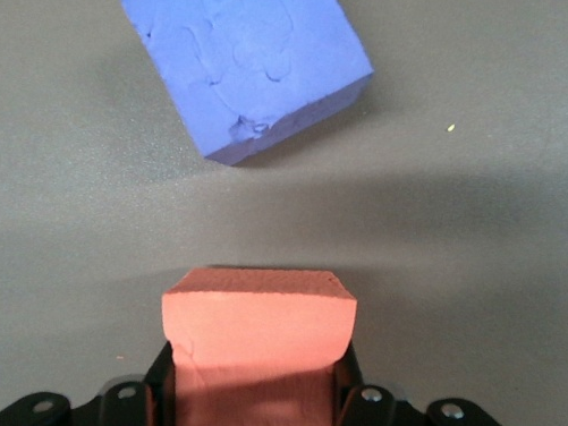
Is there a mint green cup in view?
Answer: No.
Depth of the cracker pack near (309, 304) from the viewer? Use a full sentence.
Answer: I don't see a cracker pack.
Can you tell how far the point at (449, 37) is from the camera? Use a full sentence.
Answer: In this image, the depth of the point at (449, 37) is roughly 0.191 m.
Can you tell how far the point at (406, 91) is from the camera? Use a full sentence.
Answer: The depth of the point at (406, 91) is 0.193 m.
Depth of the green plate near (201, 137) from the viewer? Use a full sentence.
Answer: I'd need a view that shows the green plate, and this one doesn't.
